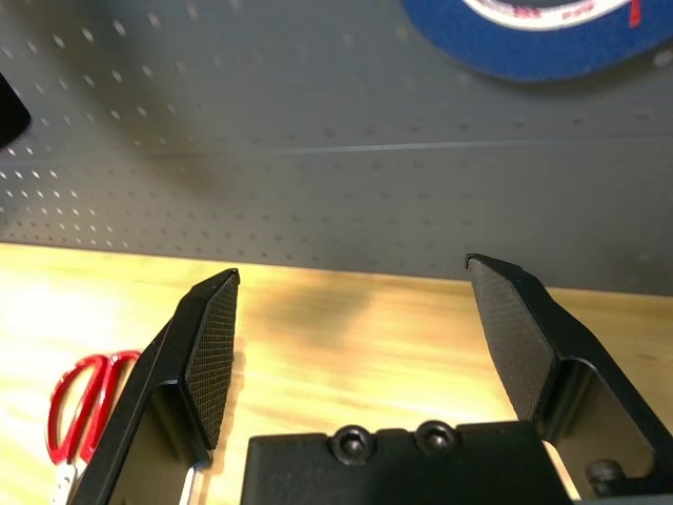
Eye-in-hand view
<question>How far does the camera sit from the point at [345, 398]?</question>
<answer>It's roughly 281 millimetres from the lens.</answer>
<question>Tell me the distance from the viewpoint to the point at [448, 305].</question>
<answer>Somewhere near 305 millimetres.</answer>
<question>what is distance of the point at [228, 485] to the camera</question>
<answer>It's about 263 millimetres away.</answer>
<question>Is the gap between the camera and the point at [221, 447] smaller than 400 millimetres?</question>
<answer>yes</answer>
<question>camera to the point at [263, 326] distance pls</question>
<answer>That's 326 millimetres.</answer>
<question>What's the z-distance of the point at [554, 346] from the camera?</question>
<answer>Looks like 84 millimetres.</answer>
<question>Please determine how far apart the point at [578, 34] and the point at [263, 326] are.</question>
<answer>Around 266 millimetres.</answer>
